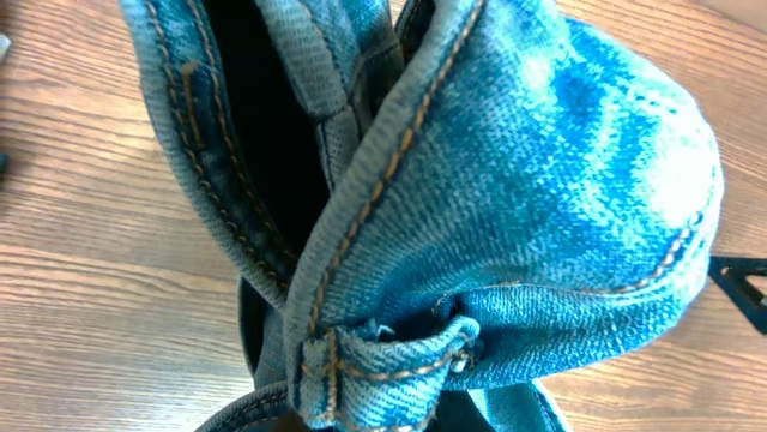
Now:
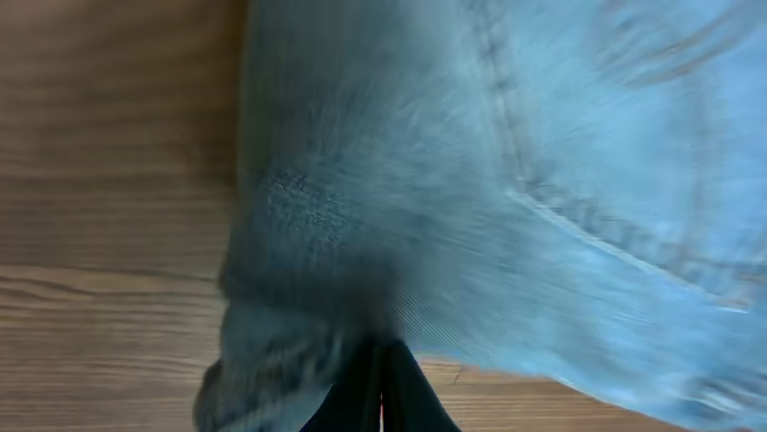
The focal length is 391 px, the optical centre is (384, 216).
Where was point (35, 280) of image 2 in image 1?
[160, 277]
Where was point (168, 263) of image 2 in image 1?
[236, 273]
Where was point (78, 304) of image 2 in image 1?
[177, 295]
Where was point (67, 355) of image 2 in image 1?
[158, 332]
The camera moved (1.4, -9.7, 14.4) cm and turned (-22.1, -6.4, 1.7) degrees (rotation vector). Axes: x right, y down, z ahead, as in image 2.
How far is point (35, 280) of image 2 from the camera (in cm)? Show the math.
Match in image 1: (160, 277)
Lens distortion: small
Corrected for the turn = (160, 277) rotated by (22.1, 6.4, -1.7) degrees = (212, 131)
Shift in x = 212 - 35 = 177 px
Pixels from centre = 212 - 384 = -172 px
Depth = (focal length · move right - pixels from centre · move ahead) / shift = (391 · 1.4 - (-172) · 14.4) / 177 = (547.4 - (-2476.8)) / 177 = 3024.2 / 177 = 17.1 cm
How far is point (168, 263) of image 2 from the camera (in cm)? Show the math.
Match in image 1: (236, 273)
Lens distortion: small
Corrected for the turn = (236, 273) rotated by (22.1, 6.4, -1.7) degrees = (282, 124)
Shift in y = 124 - 263 = -139 px
Pixels from centre = 124 - 216 = -92 px
Depth = (focal length · move down - pixels from centre · move ahead) / shift = (391 · (-9.7) - (-92) · 14.4) / (-139) = (-3792.7 - (-1324.8)) / (-139) = -2467.9 / (-139) = 17.8 cm
